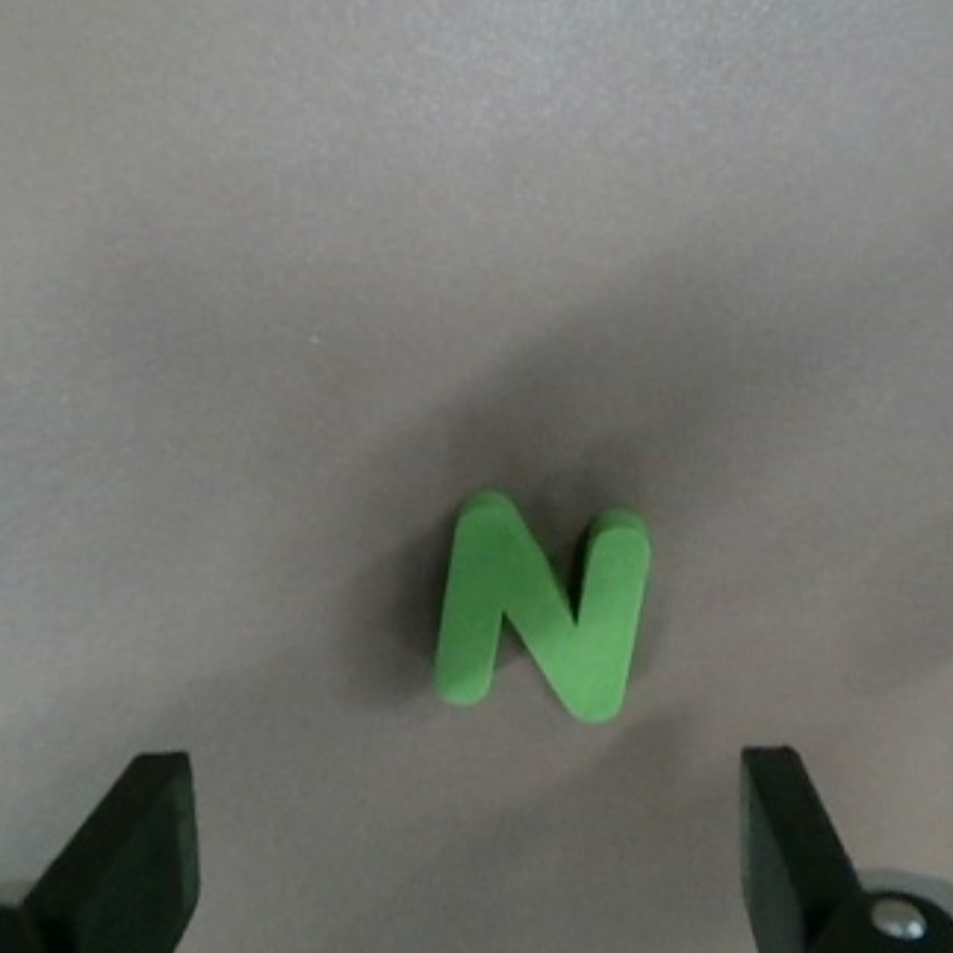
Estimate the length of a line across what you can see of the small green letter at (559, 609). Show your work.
Real span ~ 2.9 cm
Endpoints: (447, 594), (637, 620)
Span in pixels = sqrt((637 - 447)**2 + (620 - 594)**2) = 192 px
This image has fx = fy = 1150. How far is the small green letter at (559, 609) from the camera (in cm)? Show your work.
Depth = focal length * real span / span in pixels = 1150 * 2.9 / 192 = 17.4 cm
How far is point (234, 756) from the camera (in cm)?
18.4
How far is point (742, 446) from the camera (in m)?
0.175
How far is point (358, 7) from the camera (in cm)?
16.2
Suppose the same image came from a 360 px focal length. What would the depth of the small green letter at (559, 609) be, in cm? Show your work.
Depth = focal length * real span / span in pixels = 360 * 2.9 / 192 = 5.4 cm
